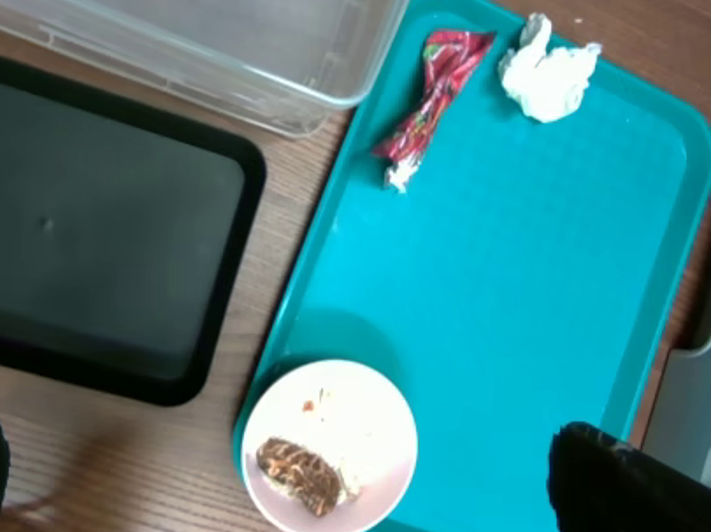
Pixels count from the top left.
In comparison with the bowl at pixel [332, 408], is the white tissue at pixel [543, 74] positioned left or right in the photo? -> right
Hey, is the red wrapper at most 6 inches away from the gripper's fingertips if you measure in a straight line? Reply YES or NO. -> NO
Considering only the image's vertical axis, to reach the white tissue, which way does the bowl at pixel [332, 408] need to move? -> up
